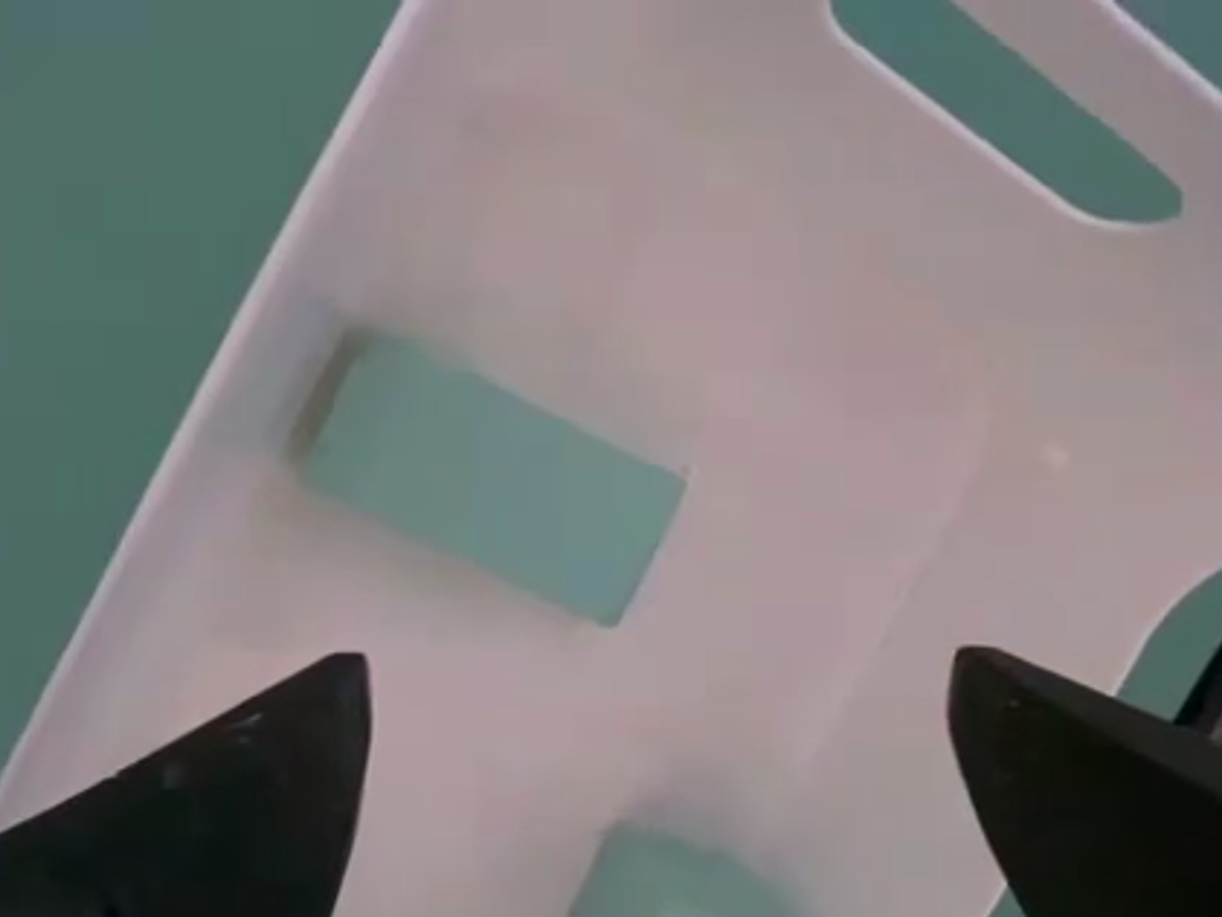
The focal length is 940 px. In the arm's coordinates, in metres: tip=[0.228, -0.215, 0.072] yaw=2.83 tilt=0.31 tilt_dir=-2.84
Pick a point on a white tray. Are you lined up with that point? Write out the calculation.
White tray: pixel (857, 436)
Spot straight below the gripper: (535, 573)
Offset right in the image ≈ 0.069 m
Offset up in the image ≈ 0.024 m
Image right, in the arm's axes = (cos(yaw), sin(yaw)) = (cos(2.83), sin(2.83)) = (-0.952, 0.307)
Image up, in the arm's axes = (-sin(yaw), cos(yaw)) = (-0.307, -0.952)
Move = offset right × image right + offset up × image up = 0.069 × (-0.952, 0.307) + 0.024 × (-0.307, -0.952) = (-0.073, -0.002) m
Target = tip + move = (0.228, -0.215) + (-0.073, -0.002) = (0.155, -0.217) m
Distance to move = √((-0.073)² + (-0.002)²) = 0.073 m
Lined up (within 0.02 m)? 0.073 ≥ 0.02, so no
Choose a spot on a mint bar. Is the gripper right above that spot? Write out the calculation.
Mint bar: pixel (483, 477)
Spot straight below the gripper: (535, 573)
Offset right in the image ≈ -0.010 m
Offset up in the image ≈ 0.019 m
Image right, in the arm's axes = (cos(yaw), sin(yaw)) = (cos(2.83), sin(2.83)) = (-0.952, 0.307)
Image up, in the arm's axes = (-sin(yaw), cos(yaw)) = (-0.307, -0.952)
Move = offset right × image right + offset up × image up = -0.010 × (-0.952, 0.307) + 0.019 × (-0.307, -0.952) = (0.004, -0.021) m
Target = tip + move = (0.228, -0.215) + (0.004, -0.021) = (0.232, -0.236) m
Distance to move = √(0.004² + (-0.021)²) = 0.021 m
Lined up (within 0.02 m)? 0.021 ≥ 0.02, so no
